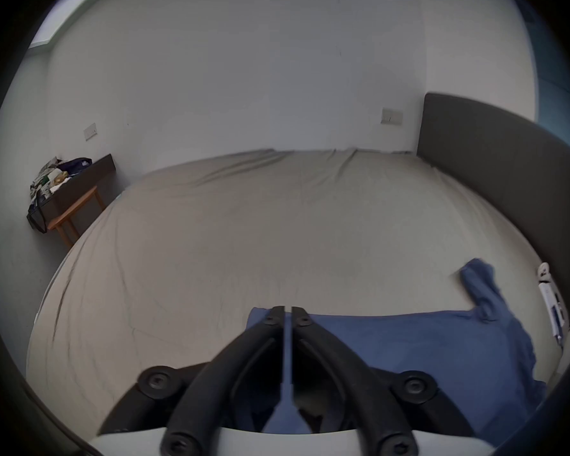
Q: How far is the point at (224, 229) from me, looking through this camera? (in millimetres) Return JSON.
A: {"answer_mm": 472}
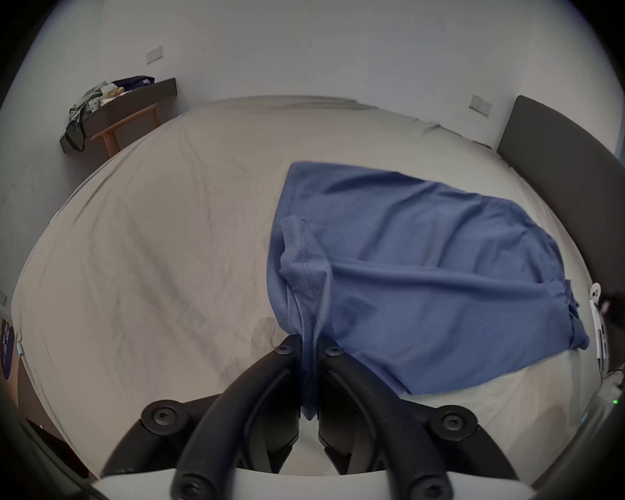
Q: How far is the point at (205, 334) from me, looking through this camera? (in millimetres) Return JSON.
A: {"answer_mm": 156}
